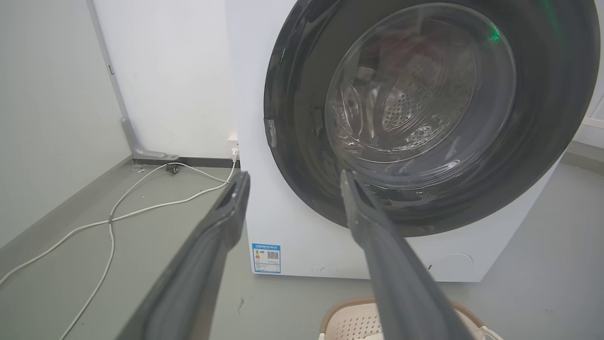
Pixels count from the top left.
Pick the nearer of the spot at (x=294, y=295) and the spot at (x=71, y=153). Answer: Comparing the spot at (x=294, y=295) and the spot at (x=71, y=153), the smaller distance from the camera belongs to the spot at (x=294, y=295).
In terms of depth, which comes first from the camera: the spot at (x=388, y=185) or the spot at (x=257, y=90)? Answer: The nearer to the camera, of the spot at (x=388, y=185) and the spot at (x=257, y=90), is the spot at (x=257, y=90).
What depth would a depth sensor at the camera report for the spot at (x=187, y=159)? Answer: Measured from the camera, the spot at (x=187, y=159) is 1.179m away.
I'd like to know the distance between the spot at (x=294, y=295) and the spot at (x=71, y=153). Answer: Measured in 3D, the distance from the spot at (x=294, y=295) to the spot at (x=71, y=153) is 0.953m.
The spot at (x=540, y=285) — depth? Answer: In this image, the depth of the spot at (x=540, y=285) is roughly 0.612m.
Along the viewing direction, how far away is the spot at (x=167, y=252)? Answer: The image puts the spot at (x=167, y=252) at a depth of 0.737m.
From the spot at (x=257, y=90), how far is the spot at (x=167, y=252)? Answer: The spot at (x=257, y=90) and the spot at (x=167, y=252) are 0.652m apart.
